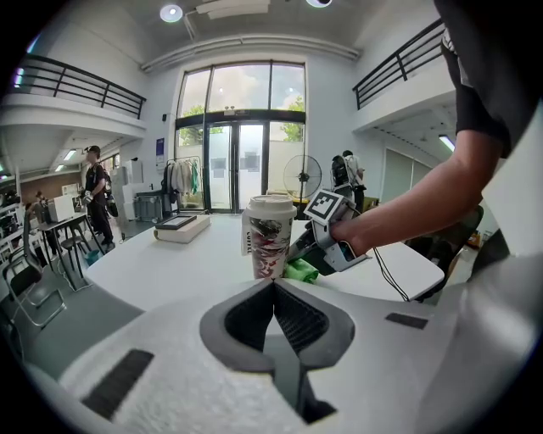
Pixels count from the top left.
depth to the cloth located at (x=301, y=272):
0.24 meters
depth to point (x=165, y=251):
0.34 meters
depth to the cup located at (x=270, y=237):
0.20 meters
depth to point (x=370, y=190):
2.99 meters
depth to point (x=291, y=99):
2.61 meters
